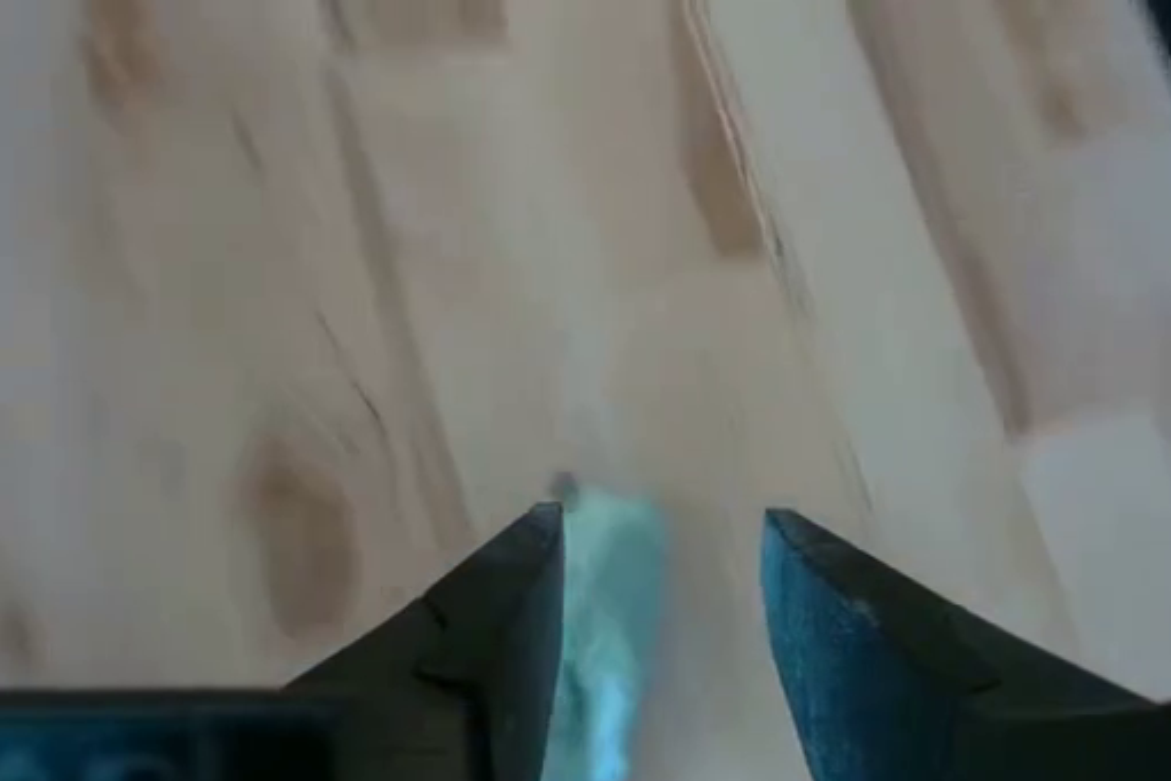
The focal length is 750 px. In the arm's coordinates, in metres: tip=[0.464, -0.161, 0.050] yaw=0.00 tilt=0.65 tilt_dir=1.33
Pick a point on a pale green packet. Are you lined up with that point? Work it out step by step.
Pale green packet: at (606, 630)
Going straight down, the gripper lands at: (629, 568)
Error right in the image ≈ -0.005 m
Error up in the image ≈ -0.011 m
Image right, in the arm's axes = (cos(yaw), sin(yaw)) = (cos(0.00), sin(0.00)) = (1.000, 0.000)
Image up, in the arm's axes = (-sin(yaw), cos(yaw)) = (0.000, 1.000)
Move = error right × image right + error up × image up = -0.005 × (1.000, 0.000) + (-0.011) × (0.000, 1.000) = (-0.005, -0.011) m
Goal = tip + move = (0.464, -0.161) + (-0.005, -0.011) = (0.459, -0.172) m
Length of the move = √((-0.005)² + (-0.011)²) = 0.012 m
Lined up (within 0.02 m)? 0.012 < 0.02, so yes
